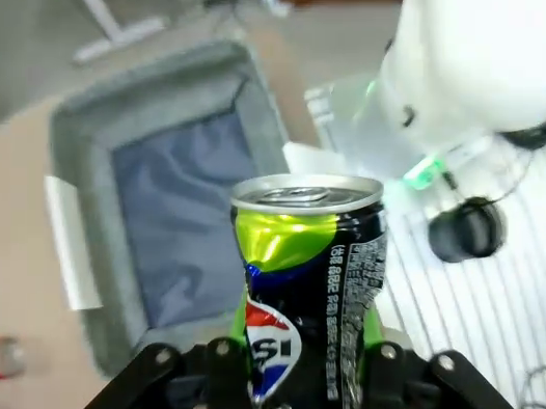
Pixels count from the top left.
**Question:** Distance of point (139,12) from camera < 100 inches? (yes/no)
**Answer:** Yes

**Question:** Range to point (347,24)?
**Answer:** Roughly 58.7 inches

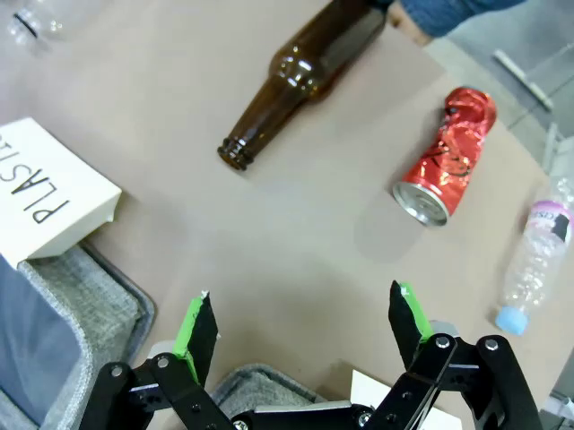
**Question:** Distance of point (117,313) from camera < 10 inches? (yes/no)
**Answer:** Yes

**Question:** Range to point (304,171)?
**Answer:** Roughly 10.3 inches

